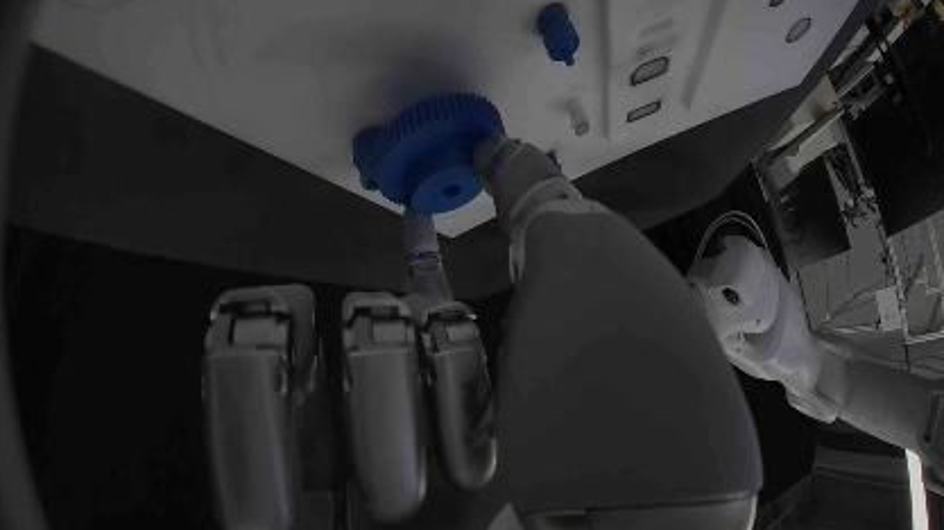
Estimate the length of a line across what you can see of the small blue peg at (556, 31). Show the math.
Physical span ≈ 2.3 cm
Opposite edges: (546, 7), (571, 65)
Apparent span = √((571 - 546)² + (65 - 7)²) = 63 px
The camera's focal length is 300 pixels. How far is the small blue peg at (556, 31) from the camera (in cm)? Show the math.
Distance from the camera = focal length × physical span / apparent span = 300 × 2.3 / 63 = 11.0 cm
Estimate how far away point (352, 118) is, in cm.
12.6
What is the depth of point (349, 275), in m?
0.302
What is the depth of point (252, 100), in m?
0.092
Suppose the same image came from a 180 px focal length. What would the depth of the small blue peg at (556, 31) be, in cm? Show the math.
Distance from the camera = focal length × physical span / apparent span = 180 × 2.3 / 63 = 6.6 cm
